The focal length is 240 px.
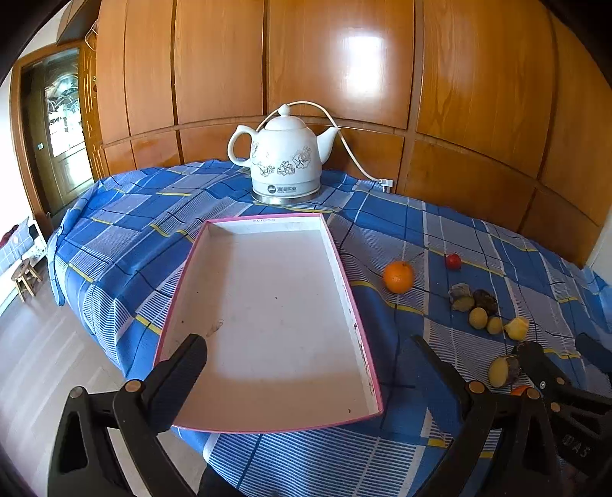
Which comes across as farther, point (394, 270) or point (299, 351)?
point (394, 270)

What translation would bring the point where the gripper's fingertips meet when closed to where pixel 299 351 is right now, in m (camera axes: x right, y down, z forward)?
(-0.004, 0.045, 0.082)

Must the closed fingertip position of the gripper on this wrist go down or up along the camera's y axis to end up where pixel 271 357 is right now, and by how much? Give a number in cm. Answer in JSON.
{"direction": "down", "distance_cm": 5.0}

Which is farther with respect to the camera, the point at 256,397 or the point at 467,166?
the point at 467,166

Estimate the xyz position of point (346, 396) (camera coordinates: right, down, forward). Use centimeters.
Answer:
(3.6, 11.1, 17.7)

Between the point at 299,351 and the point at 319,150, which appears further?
the point at 319,150

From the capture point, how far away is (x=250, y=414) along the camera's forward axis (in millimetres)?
163

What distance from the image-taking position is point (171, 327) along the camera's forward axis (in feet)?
0.665

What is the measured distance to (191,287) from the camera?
0.263 m

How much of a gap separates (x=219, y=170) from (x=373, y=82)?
495mm

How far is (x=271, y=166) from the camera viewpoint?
15.94 inches

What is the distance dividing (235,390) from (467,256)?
0.412 m

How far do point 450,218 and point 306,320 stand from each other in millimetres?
418

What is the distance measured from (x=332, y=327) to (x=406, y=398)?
4.14 inches

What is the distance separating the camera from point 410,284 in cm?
26.7

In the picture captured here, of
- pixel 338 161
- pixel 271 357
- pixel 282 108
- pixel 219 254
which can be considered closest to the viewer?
pixel 271 357

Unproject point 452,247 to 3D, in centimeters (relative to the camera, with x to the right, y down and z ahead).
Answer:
(26.8, -3.5, 36.5)

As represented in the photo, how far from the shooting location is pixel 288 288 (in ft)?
0.900

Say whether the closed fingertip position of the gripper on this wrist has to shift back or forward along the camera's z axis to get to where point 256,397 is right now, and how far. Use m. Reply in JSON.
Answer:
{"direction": "forward", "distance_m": 0.045}

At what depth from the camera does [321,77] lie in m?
0.430

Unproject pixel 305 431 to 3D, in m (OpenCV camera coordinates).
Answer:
(0.001, 0.135, 0.158)

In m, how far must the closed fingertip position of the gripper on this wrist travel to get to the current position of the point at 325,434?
0.107

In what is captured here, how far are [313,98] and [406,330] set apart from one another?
550mm

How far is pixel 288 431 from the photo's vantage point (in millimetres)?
133

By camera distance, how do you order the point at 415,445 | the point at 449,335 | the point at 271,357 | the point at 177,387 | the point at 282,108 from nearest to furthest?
1. the point at 177,387
2. the point at 415,445
3. the point at 271,357
4. the point at 449,335
5. the point at 282,108

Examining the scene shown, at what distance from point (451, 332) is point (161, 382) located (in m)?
0.282

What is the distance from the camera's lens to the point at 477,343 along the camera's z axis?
217 mm
